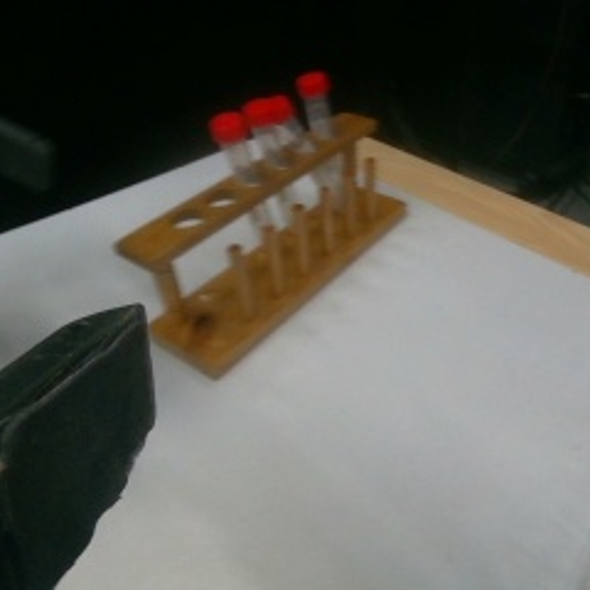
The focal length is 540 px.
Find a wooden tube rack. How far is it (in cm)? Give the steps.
Position in the image: (220, 318)
Opposite edges: (236, 180), (306, 302)
Size in pixels = sqrt((306 - 236)**2 + (302 - 180)**2) = 141 px
True size ~ 9.9 cm
Distance from the camera = focal length * true size / size in pixels = 540 * 9.9 / 141 = 37.9 cm
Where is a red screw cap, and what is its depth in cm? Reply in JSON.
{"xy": [227, 121], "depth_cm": 34.2}
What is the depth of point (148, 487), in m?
0.289
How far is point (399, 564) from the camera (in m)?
0.255
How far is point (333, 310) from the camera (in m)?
0.397
